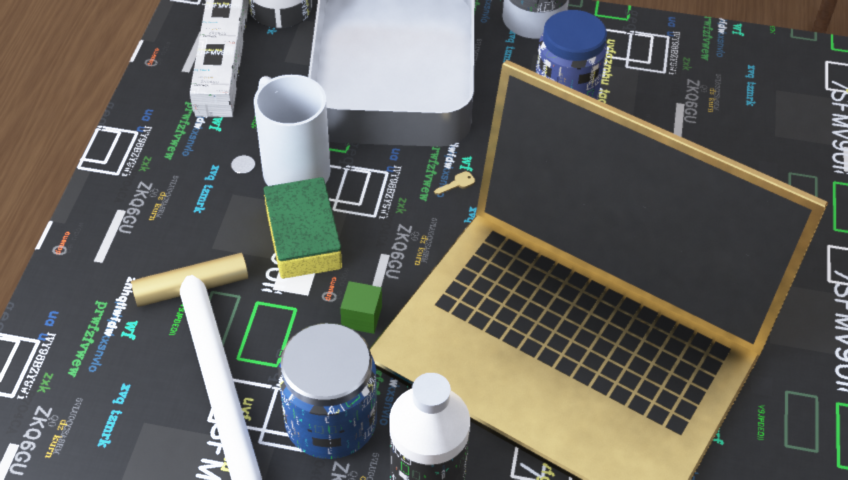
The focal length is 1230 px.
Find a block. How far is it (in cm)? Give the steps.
Location: (361, 307)
Endpoints: (342, 302), (380, 311)
Span in pixels = sqrt((380 - 342)**2 + (311 - 302)**2) = 39 px
Real span ~ 3.8 cm
Distance from the camera = focal length * real span / span in pixels = 1230 * 3.8 / 39 = 119.8 cm
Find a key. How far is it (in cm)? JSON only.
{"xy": [458, 182], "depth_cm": 130.4}
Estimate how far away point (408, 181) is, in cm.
130.8
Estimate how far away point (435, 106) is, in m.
1.374
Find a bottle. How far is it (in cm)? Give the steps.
Location: (429, 432)
Endpoints: (390, 426), (469, 426)
Span in pixels = 469 - 390 = 79 px
Real span ~ 6.4 cm
Distance from the camera = focal length * real span / span in pixels = 1230 * 6.4 / 79 = 99.6 cm
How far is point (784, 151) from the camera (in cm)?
134.5
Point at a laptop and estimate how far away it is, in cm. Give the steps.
Location: (603, 287)
Endpoints: (519, 448), (667, 131)
Span in pixels = sqrt((667 - 519)**2 + (448 - 131)**2) = 350 px
Real span ~ 31.1 cm
Distance from the camera = focal length * real span / span in pixels = 1230 * 31.1 / 350 = 109.3 cm
